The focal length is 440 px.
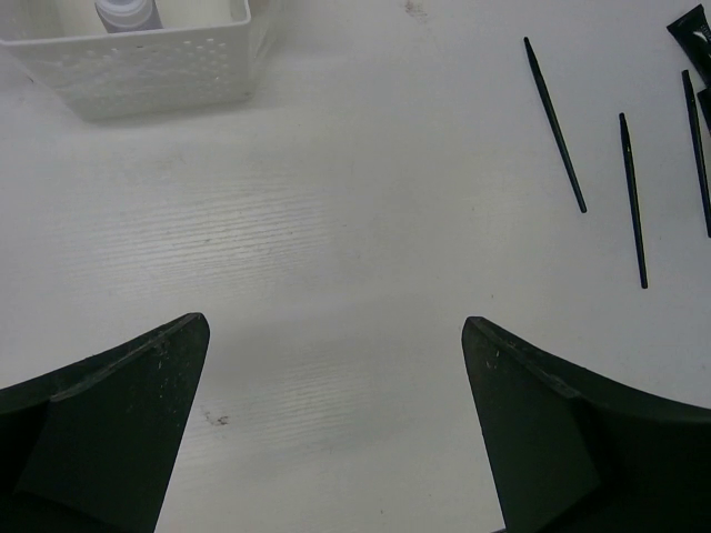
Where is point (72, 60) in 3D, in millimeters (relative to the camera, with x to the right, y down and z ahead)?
(-145, -111, 224)

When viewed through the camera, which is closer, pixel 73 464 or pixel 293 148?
pixel 73 464

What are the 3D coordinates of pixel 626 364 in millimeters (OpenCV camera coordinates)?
(248, 83, 387)

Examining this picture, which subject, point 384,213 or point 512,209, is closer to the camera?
point 384,213

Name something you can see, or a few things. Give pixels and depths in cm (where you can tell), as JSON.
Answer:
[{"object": "white box", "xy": [144, 67], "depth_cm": 24.5}, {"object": "grey-capped bottle", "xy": [127, 13]}]

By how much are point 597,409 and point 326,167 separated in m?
0.288

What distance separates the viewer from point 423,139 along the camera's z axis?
1.149 feet

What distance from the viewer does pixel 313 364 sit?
327mm

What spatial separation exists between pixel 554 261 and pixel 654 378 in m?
0.149

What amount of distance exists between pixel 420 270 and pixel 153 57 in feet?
0.753

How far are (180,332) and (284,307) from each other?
0.195 meters

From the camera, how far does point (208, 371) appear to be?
0.310 m

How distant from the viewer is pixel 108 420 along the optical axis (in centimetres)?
9.0

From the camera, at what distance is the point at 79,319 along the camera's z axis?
29.3 centimetres

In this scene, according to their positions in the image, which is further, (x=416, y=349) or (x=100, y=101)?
(x=416, y=349)

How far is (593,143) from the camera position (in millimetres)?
386

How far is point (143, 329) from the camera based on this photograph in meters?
0.302

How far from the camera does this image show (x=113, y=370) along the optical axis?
93 millimetres
